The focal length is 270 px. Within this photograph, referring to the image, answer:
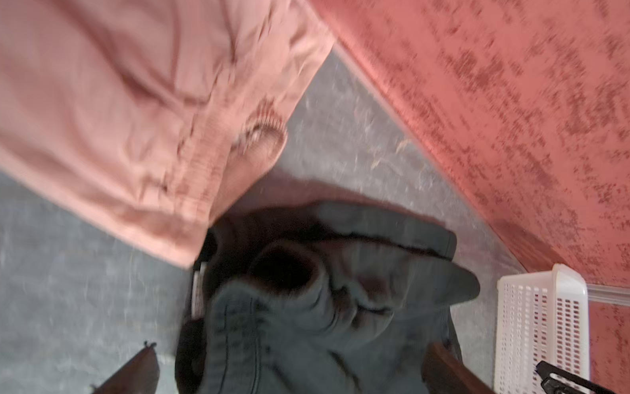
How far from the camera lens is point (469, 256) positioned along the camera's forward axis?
58.1cm

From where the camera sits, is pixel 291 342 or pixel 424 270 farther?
pixel 424 270

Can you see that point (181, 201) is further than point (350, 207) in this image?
No

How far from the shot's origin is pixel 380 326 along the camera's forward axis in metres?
0.258

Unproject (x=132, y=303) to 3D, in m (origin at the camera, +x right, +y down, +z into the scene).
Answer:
(-0.149, 0.081, 0.202)

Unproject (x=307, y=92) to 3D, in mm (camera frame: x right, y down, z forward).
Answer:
(-11, -121, 338)

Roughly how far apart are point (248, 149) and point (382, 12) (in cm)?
24.9

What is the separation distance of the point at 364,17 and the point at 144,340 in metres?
0.421

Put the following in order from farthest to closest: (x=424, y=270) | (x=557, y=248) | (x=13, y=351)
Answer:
(x=557, y=248) > (x=424, y=270) > (x=13, y=351)

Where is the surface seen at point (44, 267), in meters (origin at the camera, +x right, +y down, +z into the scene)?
(-0.192, 0.047, 0.171)

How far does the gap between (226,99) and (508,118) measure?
40.4 centimetres

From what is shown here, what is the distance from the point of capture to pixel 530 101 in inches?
15.21

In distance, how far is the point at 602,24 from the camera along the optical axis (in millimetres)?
295

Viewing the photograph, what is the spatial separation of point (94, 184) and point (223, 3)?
163 mm

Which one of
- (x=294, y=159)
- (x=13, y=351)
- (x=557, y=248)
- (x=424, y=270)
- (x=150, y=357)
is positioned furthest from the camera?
(x=557, y=248)

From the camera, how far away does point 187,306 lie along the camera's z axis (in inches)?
9.02

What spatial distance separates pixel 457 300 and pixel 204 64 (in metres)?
0.479

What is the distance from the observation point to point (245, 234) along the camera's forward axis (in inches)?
8.89

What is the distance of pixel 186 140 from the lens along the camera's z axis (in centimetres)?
20.0

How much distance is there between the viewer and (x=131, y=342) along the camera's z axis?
20.0cm

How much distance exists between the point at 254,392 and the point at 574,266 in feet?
2.838

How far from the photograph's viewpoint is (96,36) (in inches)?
6.51

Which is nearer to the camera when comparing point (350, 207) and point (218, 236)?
point (218, 236)
